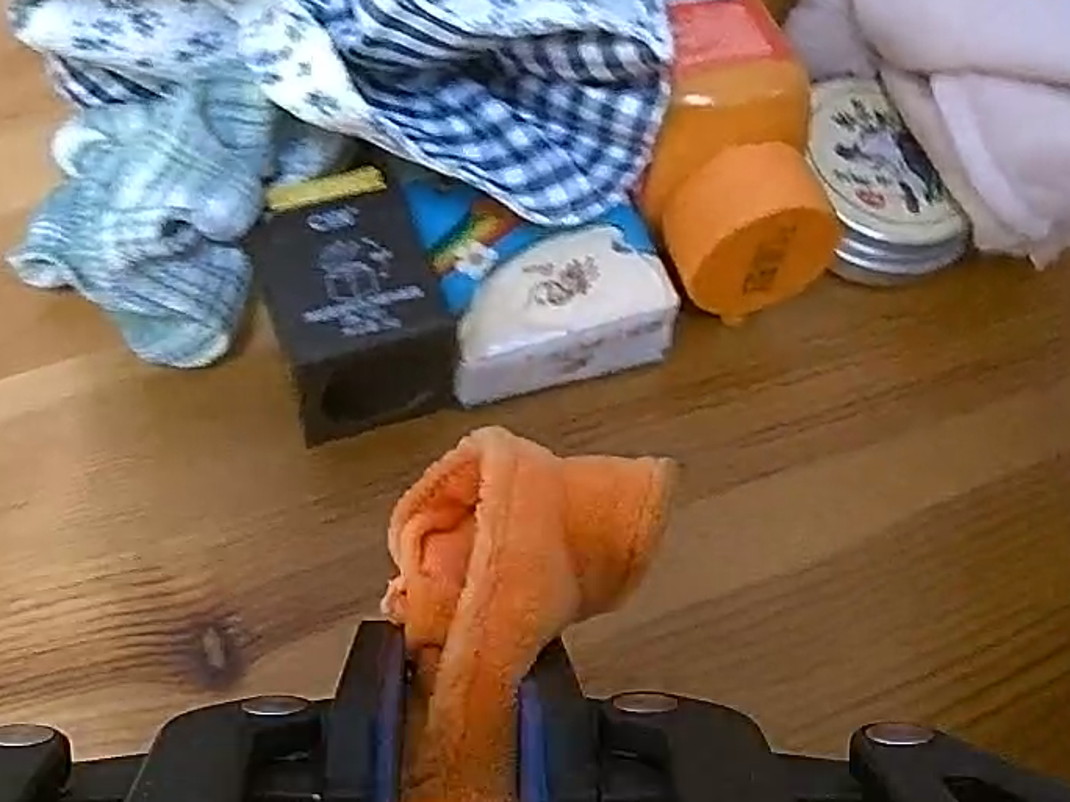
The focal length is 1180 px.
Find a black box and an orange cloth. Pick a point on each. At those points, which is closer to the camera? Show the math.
Black box: at (354, 318), depth: about 23.3 cm
Orange cloth: at (510, 585), depth: about 12.0 cm
Depths: 12.0 < 23.3
Closer: orange cloth
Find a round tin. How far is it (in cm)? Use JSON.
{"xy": [894, 177], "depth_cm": 27.7}
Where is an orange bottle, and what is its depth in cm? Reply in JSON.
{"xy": [737, 161], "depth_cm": 24.7}
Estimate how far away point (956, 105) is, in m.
0.26
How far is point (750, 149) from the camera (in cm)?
24.8
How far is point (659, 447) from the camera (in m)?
0.26
